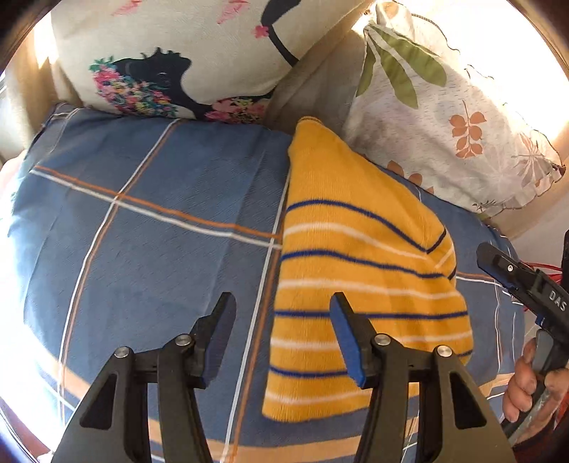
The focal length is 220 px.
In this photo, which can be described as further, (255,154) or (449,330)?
(255,154)

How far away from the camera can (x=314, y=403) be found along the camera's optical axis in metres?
0.119

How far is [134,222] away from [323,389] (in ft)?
0.735

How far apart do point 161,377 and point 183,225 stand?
0.165m

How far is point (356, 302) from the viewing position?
0.471ft

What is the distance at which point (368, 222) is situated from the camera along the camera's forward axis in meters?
0.168

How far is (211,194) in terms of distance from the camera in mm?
215

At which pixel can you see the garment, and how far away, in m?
[359, 270], 0.154 m

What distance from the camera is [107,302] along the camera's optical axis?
0.484ft

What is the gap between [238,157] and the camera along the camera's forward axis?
0.243 meters

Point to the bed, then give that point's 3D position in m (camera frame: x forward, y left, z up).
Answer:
(160, 249), at (0.182, 0.116, -0.009)

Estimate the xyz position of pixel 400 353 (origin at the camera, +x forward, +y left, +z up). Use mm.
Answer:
(64, -43, -42)

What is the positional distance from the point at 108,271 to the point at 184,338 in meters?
0.156

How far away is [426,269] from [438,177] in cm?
20.3

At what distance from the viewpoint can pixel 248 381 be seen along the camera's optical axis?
0.152 metres

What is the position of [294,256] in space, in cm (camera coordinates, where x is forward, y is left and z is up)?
(15.6, -0.8, -1.2)

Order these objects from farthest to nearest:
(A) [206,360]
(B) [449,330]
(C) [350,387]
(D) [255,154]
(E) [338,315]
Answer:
(D) [255,154]
(B) [449,330]
(C) [350,387]
(E) [338,315]
(A) [206,360]

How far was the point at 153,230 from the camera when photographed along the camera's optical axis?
0.187 m

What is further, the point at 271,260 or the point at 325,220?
the point at 271,260
